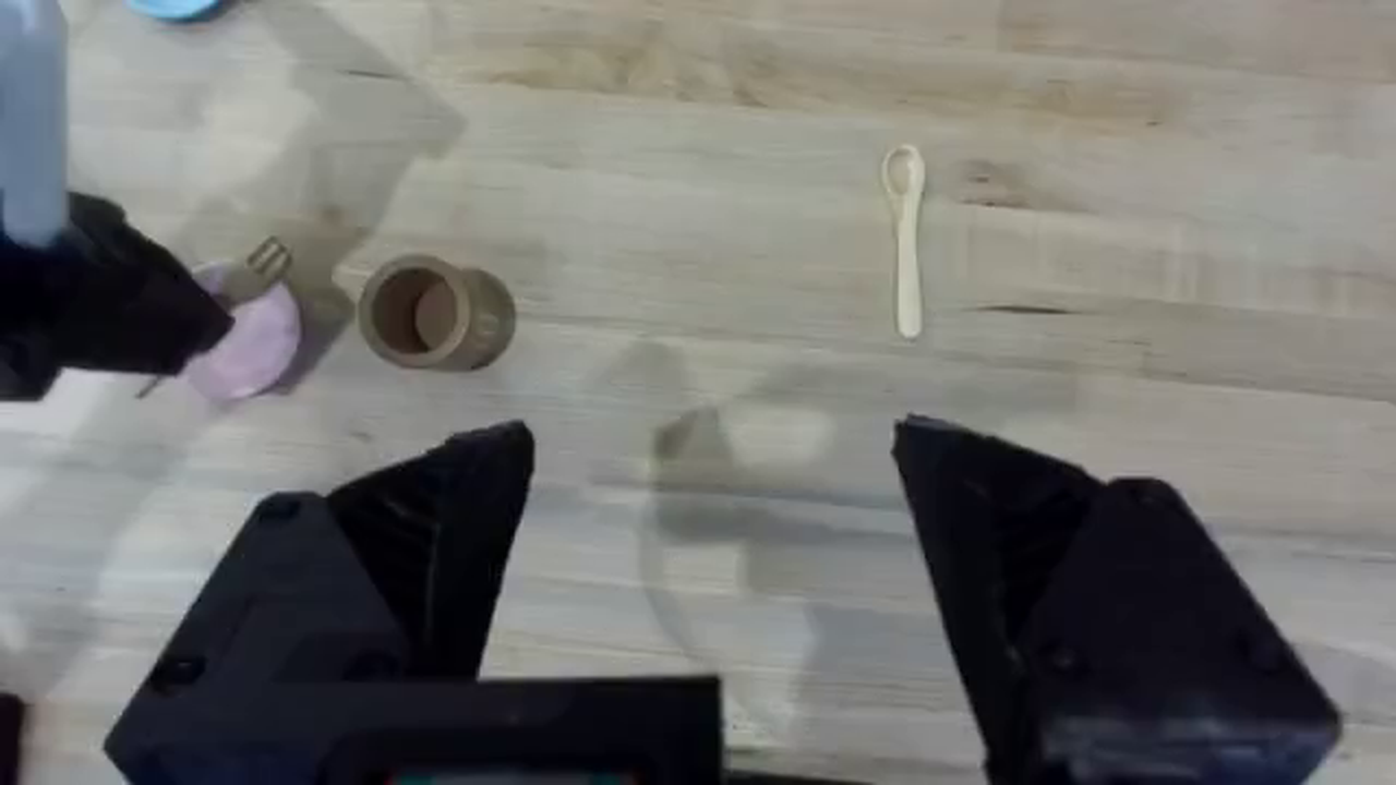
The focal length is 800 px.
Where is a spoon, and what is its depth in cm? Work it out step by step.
Position in the image: (906, 236)
Opposite edges: (903, 145), (903, 336)
Size in pixels = 336 - 145 = 191 px
Actual size ≈ 11.2 cm
Distance from the camera = focal length * actual size / size in pixels = 800 * 11.2 / 191 = 46.9 cm
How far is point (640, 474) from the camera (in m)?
0.459
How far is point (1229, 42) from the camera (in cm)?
46.6
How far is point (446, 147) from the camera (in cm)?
46.5
